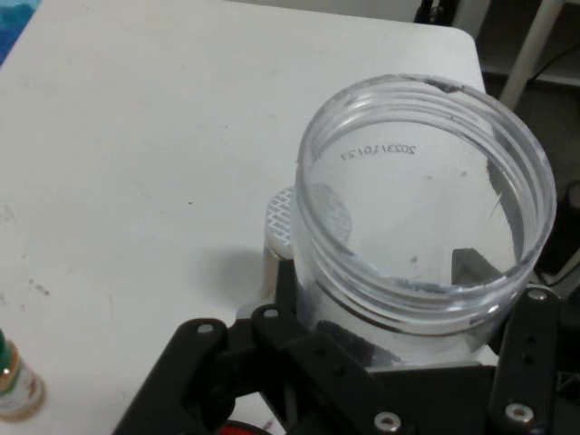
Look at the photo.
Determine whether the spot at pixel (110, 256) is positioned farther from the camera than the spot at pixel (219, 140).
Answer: no
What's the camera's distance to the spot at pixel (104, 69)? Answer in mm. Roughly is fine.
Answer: 667 millimetres
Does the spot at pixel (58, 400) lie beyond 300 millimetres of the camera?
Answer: yes
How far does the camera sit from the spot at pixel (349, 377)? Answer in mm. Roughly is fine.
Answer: 105 millimetres
